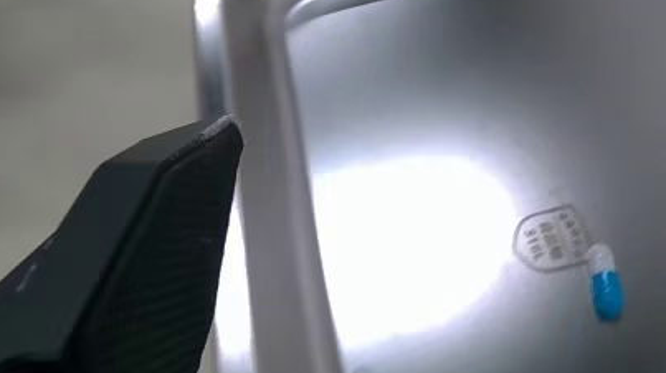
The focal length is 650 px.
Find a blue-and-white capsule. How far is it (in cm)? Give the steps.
Location: (605, 283)
Endpoints: (600, 245), (611, 321)
Span in pixels = √((611 − 600)² + (321 − 245)²) = 77 px
Physical span ≈ 2.3 cm
Depth = focal length × physical span / span in pixels = 650 × 2.3 / 77 = 19.4 cm
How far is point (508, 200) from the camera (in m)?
0.214
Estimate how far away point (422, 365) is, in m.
0.186
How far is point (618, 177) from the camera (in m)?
0.215
